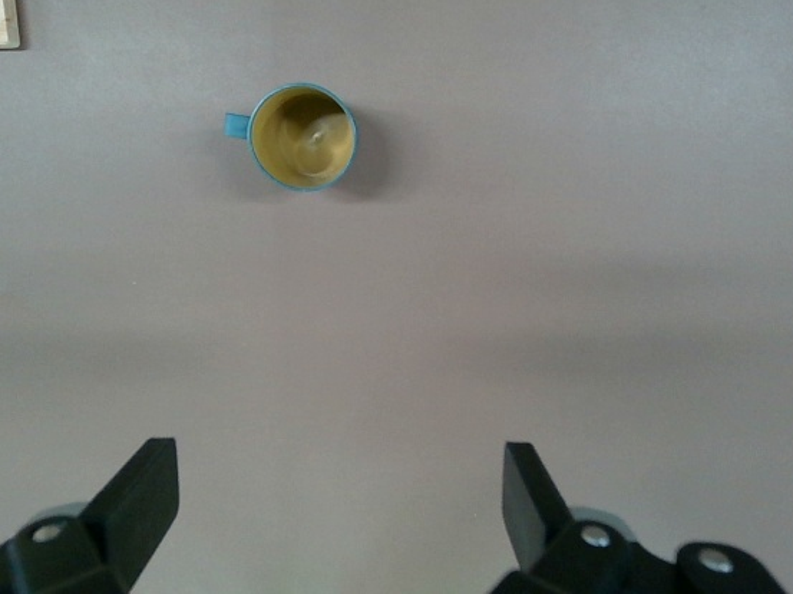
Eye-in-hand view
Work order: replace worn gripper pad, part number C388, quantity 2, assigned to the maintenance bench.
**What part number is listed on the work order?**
The part number listed is C388.

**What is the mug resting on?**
A plain greyish surface

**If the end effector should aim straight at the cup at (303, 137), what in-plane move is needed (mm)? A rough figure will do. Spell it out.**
left: fifty-nine millimetres and up: one hundred twenty-four millimetres

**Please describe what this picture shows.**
A blue-rimmed mug with a yellowish inside sits on a plain greyish surface, with two black gripper fingers at the bottom and a bit of a pale object in the top left corner.

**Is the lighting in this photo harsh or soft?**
The lighting is fairly soft, with blurry-edged shadows.

